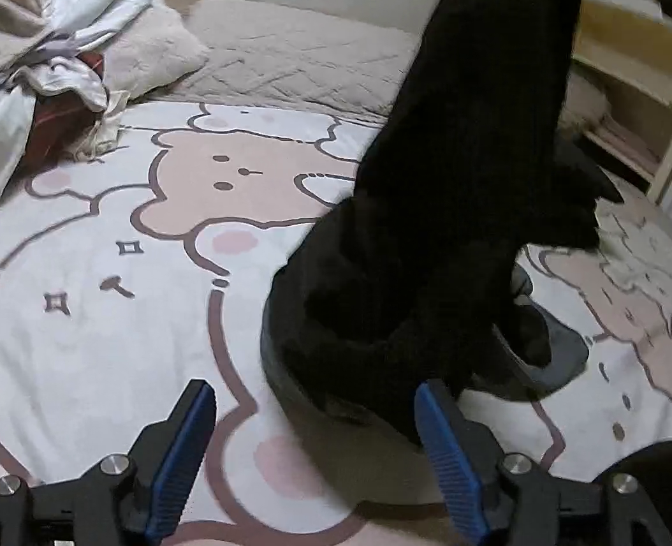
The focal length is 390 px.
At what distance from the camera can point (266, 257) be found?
14.76 inches

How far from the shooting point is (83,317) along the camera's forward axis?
0.859 ft

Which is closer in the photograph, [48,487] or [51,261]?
[48,487]

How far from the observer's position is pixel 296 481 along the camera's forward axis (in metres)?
0.208

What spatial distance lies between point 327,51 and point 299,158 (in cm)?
41.7

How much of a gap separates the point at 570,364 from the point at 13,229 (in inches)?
23.54

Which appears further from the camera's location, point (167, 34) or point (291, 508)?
point (167, 34)

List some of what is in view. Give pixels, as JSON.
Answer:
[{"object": "black knit garment", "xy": [456, 207]}]

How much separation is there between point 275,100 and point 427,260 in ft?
2.407

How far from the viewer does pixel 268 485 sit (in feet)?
0.663

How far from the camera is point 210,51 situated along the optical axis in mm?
729

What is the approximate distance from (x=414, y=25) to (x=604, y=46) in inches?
36.64

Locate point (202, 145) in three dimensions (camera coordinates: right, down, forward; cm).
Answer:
(-20.3, -19.9, 55.8)

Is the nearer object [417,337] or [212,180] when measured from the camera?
[417,337]

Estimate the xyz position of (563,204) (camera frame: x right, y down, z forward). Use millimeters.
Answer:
(350, -106, 522)

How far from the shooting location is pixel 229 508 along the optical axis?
18.4 cm

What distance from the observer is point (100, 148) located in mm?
483

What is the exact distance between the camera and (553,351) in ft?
1.071
